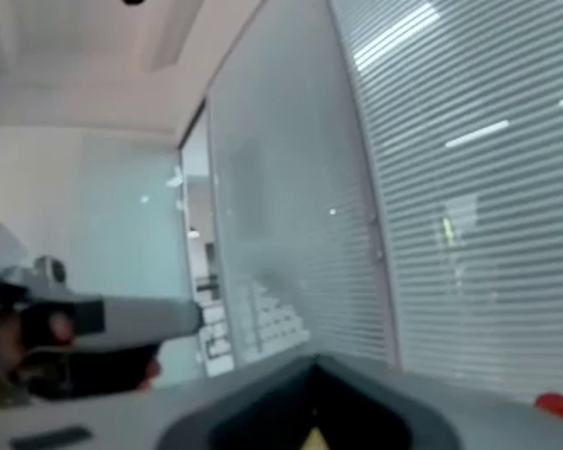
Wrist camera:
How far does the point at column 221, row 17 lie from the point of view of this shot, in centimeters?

approx. 151.4 centimeters

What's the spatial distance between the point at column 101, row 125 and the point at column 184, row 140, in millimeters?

approx. 818 millimeters

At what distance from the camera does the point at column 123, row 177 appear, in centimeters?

approx. 206.4 centimeters

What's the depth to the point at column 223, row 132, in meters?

approx. 1.398 meters

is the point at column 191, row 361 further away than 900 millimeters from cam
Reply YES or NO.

YES

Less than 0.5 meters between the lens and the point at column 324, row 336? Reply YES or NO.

NO

